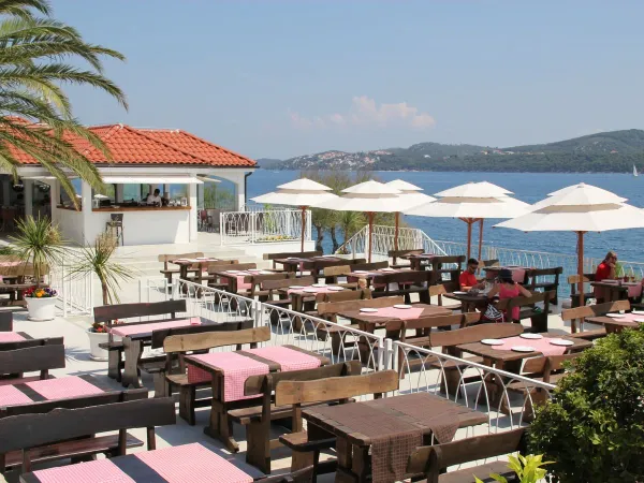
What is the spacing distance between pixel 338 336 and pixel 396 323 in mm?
1145

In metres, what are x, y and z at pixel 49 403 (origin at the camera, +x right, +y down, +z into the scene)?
(-1.98, 1.18, 6.06)

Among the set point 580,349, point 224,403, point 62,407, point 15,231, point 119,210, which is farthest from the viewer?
point 15,231

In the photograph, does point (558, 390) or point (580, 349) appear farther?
point (580, 349)

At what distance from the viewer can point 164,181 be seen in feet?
78.6

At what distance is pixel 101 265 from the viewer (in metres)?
12.3

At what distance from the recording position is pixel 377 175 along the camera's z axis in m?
44.8

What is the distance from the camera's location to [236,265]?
16.5 m

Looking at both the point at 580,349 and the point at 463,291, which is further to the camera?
the point at 463,291

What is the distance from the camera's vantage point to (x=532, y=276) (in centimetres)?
1559

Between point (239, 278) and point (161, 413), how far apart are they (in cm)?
945

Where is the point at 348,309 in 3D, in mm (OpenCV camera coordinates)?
(360, 934, 11406)

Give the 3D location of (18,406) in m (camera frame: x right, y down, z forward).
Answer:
(-2.22, 1.21, 6.09)

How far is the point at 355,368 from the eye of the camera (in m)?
7.32

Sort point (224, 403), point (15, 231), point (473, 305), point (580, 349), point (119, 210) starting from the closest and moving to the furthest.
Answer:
point (224, 403)
point (580, 349)
point (473, 305)
point (119, 210)
point (15, 231)

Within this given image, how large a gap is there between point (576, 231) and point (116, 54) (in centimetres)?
820

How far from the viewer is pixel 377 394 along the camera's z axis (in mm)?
7098

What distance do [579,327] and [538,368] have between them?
234 inches

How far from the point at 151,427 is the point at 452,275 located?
11.8 m

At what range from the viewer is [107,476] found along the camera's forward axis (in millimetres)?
5016

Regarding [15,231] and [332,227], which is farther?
[332,227]

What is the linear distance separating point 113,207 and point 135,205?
0.87 m

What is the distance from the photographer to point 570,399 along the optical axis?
5.10 m
